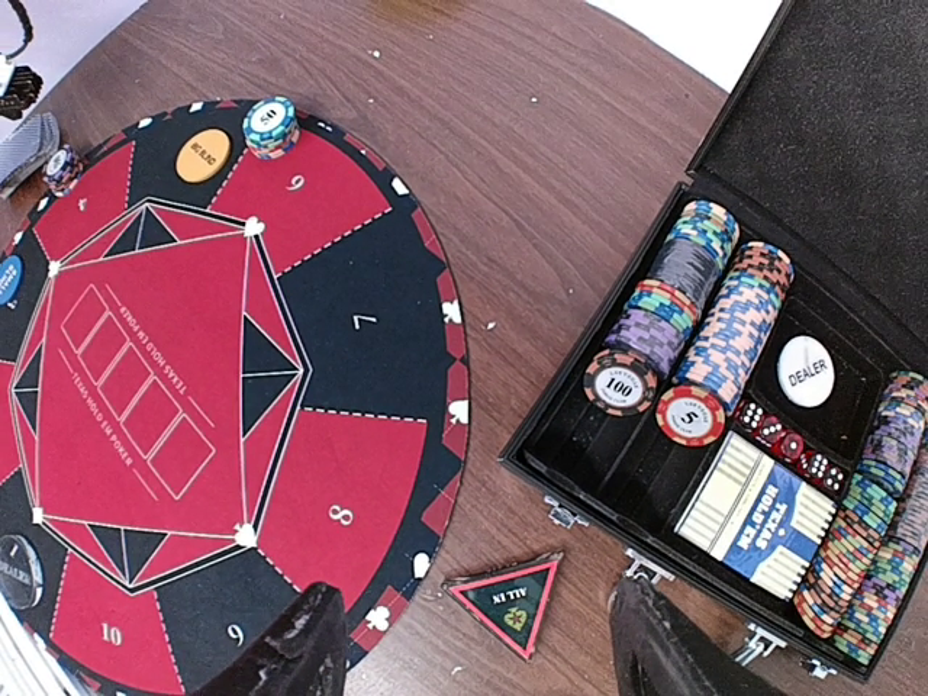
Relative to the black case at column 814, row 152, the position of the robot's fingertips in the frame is lower.
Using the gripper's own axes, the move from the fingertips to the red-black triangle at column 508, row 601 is 0.7 in right, 5.5 in down and 4.2 in forward.
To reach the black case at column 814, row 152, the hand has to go right.
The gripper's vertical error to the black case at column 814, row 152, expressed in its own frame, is 3.9 in up.
